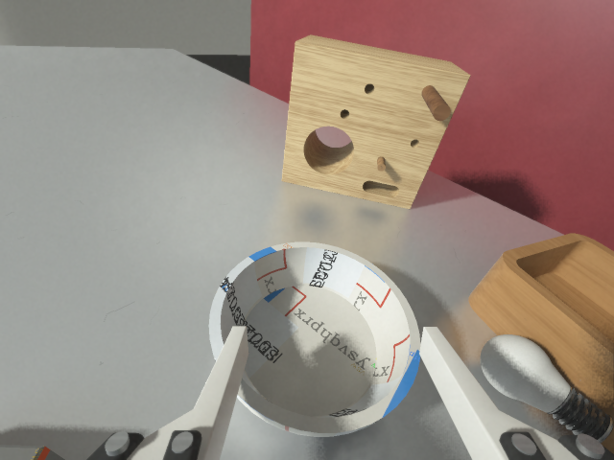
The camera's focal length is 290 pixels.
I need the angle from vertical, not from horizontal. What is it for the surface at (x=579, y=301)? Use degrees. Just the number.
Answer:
90
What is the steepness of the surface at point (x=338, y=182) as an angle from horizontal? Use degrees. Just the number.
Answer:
90
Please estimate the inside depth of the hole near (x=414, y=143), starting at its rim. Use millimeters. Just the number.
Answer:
8
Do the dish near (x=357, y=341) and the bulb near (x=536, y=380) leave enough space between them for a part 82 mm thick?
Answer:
no
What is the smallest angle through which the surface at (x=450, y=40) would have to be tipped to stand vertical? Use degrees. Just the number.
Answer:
0
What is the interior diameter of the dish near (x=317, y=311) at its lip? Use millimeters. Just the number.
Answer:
87
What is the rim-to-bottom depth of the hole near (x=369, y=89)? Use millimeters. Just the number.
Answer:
12
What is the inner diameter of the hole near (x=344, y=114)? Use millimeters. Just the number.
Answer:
7
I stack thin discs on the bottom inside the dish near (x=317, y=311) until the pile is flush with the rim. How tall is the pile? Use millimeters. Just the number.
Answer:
24
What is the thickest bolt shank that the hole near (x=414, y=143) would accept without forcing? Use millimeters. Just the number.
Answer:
7
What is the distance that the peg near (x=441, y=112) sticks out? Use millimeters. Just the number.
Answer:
53
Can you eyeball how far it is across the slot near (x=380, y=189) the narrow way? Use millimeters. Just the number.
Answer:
12
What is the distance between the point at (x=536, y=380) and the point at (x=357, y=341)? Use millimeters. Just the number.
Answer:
81
